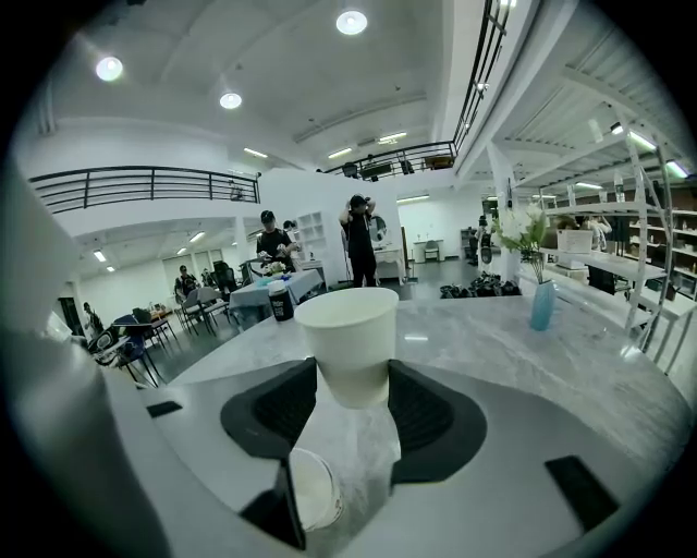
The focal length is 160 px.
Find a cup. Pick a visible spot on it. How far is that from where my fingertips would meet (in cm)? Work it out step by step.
Where the fingertips would meet: pixel (342, 358), depth ~ 10.7 cm
Cup: pixel (349, 340), depth ~ 8.3 cm
Ahead = object depth - fingertip depth = 8.3 - 10.7 = -2.4 cm
Right of the fingertips ~ 0.5 cm
Down from the fingertips ~ -2.2 cm
Straight-line distance = sqrt(ahead**2 + right**2 + down**2) = sqrt((-2.4)**2 + 0.5**2 + (-2.2)**2) = 3.3 cm
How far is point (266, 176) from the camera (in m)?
3.995
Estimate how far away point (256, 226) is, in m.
4.490
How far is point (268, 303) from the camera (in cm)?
133.9
